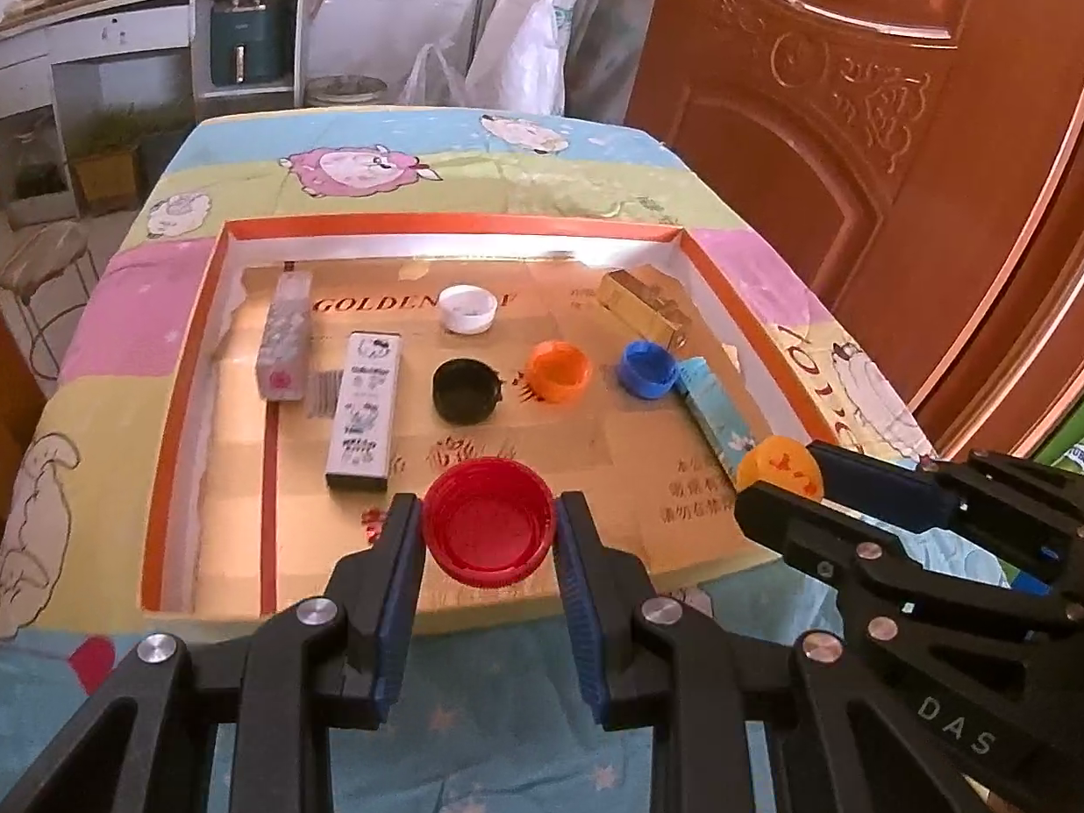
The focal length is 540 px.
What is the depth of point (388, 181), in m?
0.405
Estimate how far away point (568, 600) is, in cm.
9.5
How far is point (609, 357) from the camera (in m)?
0.283
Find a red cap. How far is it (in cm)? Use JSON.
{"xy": [490, 522], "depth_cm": 12.1}
